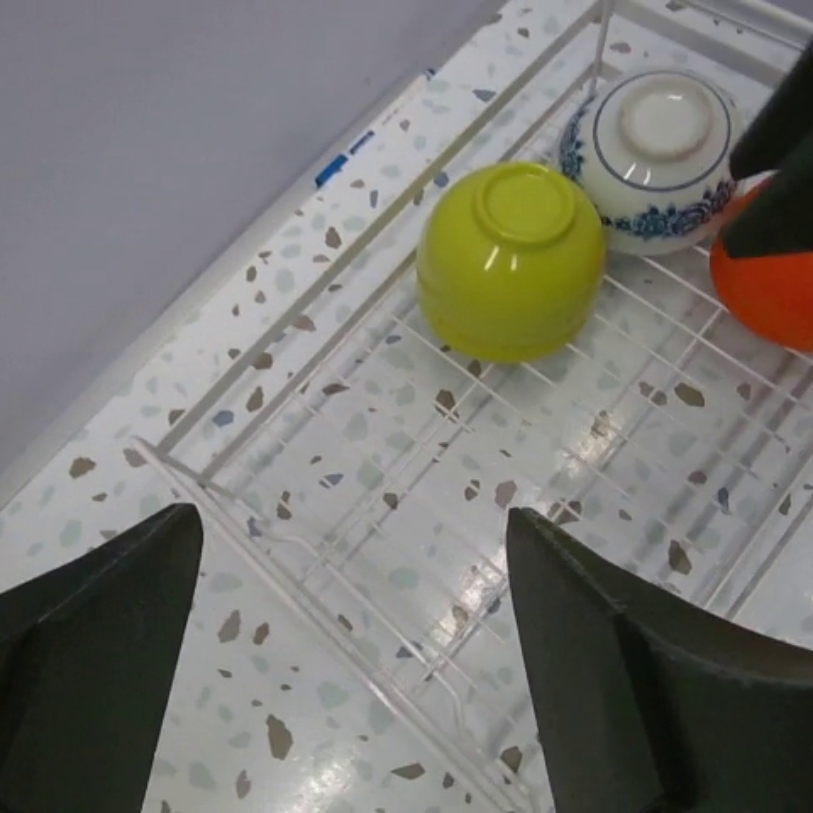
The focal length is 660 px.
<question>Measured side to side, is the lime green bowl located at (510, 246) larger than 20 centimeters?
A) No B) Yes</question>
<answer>A)</answer>
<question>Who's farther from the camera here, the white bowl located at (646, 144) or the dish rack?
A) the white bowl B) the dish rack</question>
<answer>B)</answer>
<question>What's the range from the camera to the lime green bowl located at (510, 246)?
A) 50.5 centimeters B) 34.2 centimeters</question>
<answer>B)</answer>
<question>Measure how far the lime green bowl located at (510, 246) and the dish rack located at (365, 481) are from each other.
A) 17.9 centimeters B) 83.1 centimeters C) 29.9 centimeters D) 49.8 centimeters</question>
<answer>A)</answer>
